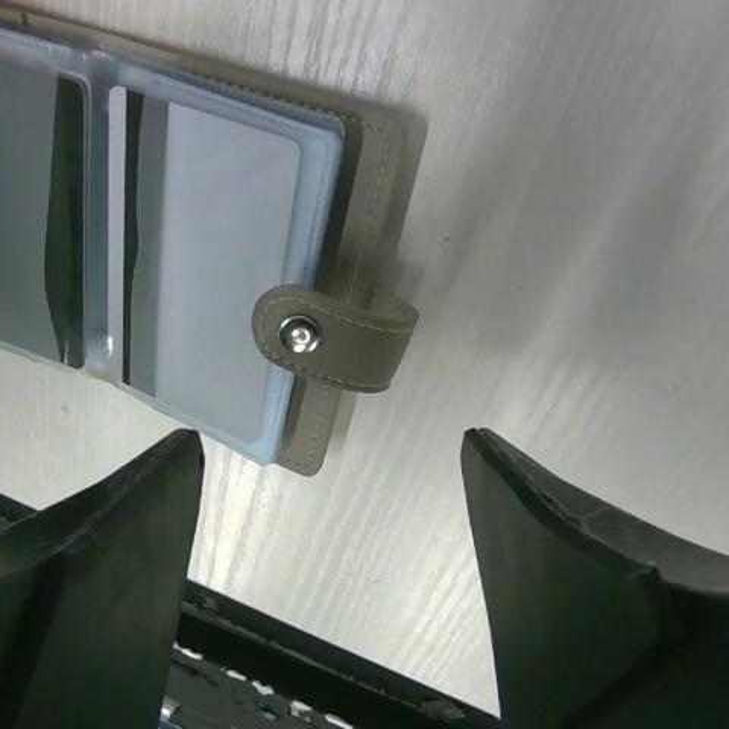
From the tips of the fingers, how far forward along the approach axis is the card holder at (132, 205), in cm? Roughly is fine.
6cm
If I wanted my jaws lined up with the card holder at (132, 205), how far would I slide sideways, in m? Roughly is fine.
0.05m to the left
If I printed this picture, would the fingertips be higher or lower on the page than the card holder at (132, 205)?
lower
